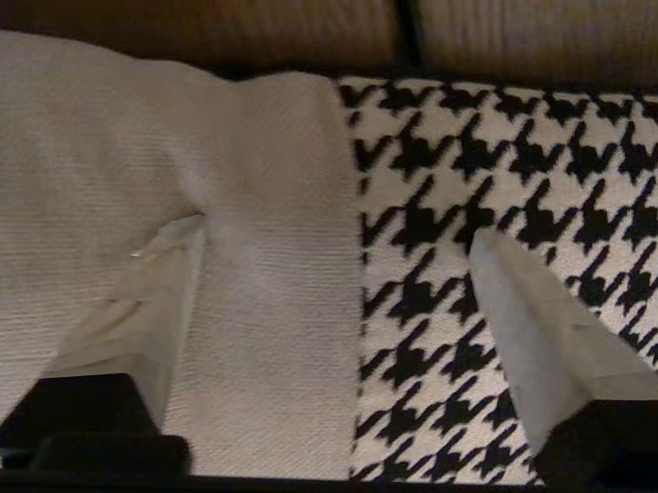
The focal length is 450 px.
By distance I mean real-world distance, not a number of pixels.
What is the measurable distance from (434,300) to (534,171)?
6.7 cm

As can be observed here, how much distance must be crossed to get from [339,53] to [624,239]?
5.53 inches

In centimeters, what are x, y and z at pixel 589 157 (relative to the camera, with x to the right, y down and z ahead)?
(10.1, -3.5, 18.1)

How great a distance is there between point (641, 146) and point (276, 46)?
0.152 m

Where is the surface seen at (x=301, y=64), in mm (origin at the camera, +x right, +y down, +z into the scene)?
(-12, -79, 194)

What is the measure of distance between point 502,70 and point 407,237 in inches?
5.00

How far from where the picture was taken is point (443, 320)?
0.150 metres

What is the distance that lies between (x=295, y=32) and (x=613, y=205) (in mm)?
148

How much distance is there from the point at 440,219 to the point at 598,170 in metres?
0.076

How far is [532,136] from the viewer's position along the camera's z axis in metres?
0.170

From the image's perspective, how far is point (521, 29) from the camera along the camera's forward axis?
0.217 meters

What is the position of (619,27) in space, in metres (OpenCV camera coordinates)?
(0.141, -0.107, 0.228)

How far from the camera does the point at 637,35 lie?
0.764 ft

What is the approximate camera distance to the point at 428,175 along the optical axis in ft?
0.507

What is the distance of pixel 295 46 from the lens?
0.191 m

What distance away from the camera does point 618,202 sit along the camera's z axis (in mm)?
187

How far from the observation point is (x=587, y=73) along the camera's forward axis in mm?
235

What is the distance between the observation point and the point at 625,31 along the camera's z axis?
0.755 feet
